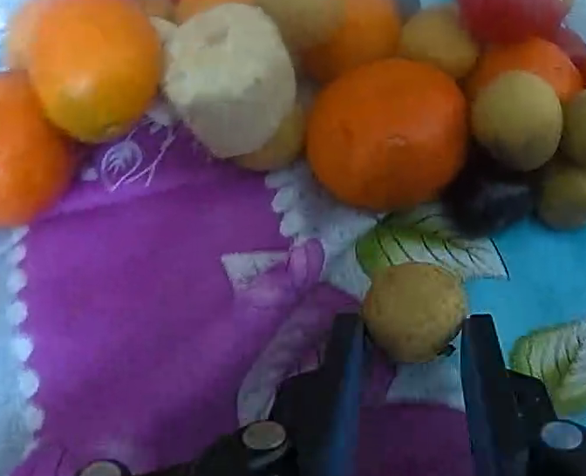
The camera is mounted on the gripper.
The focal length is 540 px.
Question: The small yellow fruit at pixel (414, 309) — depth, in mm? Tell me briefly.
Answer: Looks like 115 millimeters.

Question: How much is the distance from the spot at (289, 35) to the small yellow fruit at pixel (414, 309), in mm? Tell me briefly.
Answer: 76 millimeters

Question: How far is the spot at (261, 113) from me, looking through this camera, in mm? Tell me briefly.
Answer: Somewhere near 128 millimeters.

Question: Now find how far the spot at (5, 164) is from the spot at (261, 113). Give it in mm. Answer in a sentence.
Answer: They're about 66 millimeters apart.

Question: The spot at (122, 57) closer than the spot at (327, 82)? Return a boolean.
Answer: true

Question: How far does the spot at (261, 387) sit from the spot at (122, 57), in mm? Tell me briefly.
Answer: Best guess: 82 millimeters.

